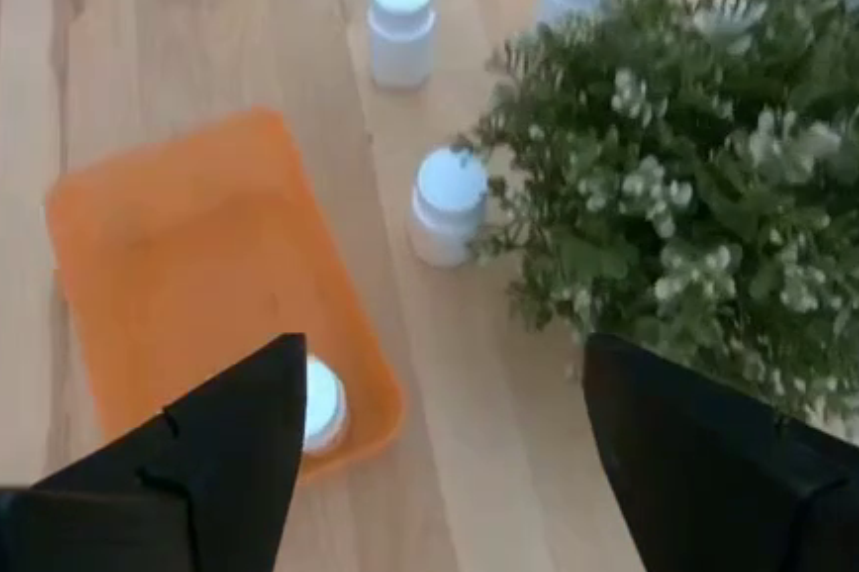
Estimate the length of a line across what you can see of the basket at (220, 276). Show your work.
Actual size: about 15.0 cm
Opposite edges: (88, 365), (344, 265)
Size in pixels = sqrt((344 - 88)^2 + (365 - 265)^2) = 275 px
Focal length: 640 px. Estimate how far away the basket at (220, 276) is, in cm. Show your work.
Depth = focal length * actual size / size in pixels = 640 * 15.0 / 275 = 34.9 cm
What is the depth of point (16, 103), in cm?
41.6
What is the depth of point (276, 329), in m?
0.357
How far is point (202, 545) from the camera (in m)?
0.062
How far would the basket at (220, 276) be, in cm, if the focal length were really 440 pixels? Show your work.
Depth = focal length * actual size / size in pixels = 440 * 15.0 / 275 = 24.0 cm
